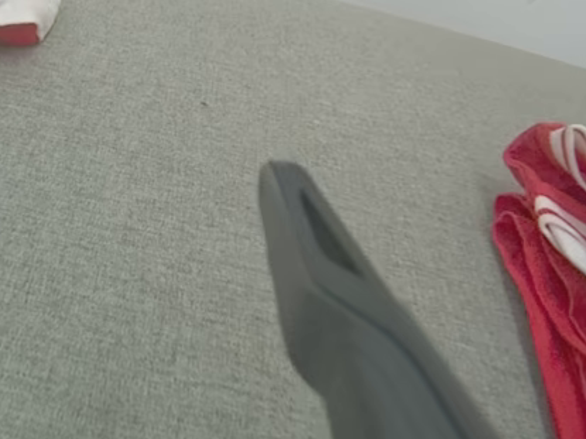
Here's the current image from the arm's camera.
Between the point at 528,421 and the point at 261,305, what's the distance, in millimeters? 77 millimeters
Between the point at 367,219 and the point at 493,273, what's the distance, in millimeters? 43 millimeters
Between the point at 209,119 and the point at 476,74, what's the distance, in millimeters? 177 millimeters
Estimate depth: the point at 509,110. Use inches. 14.0 inches
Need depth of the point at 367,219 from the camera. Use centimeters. 25.1 centimeters
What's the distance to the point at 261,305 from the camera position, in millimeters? 208 millimeters
